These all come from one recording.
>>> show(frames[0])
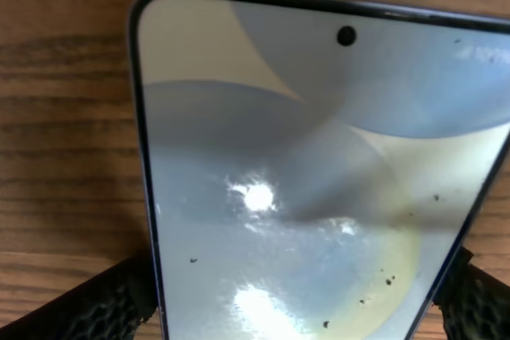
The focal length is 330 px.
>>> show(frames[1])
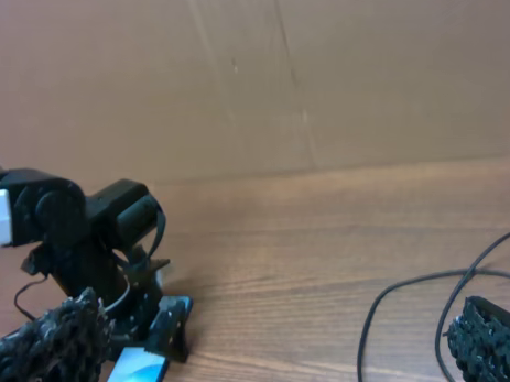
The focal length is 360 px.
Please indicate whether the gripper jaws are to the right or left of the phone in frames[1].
right
